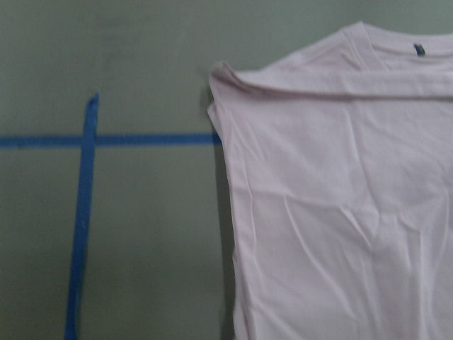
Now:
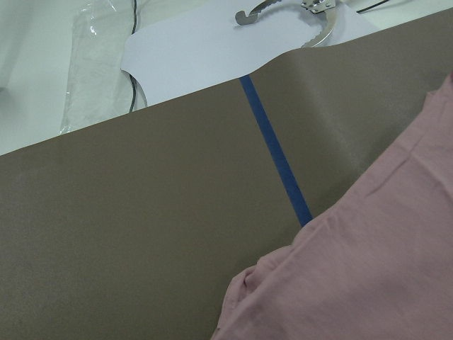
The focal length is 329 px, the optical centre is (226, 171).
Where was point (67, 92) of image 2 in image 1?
out of view
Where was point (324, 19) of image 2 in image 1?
out of view
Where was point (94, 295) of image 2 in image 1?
out of view
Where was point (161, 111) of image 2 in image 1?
out of view
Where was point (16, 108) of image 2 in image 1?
out of view
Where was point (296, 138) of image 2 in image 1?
out of view
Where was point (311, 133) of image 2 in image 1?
out of view
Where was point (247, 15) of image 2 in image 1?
out of view
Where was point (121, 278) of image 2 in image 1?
out of view
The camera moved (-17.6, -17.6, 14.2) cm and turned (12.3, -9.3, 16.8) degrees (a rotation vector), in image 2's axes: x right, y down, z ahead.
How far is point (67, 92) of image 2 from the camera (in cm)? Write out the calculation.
In image 1: out of view, so can't triangulate
Estimated depth ≈ 51.4 cm
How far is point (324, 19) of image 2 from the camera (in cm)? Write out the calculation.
In image 1: out of view, so can't triangulate
Estimated depth ≈ 48.0 cm
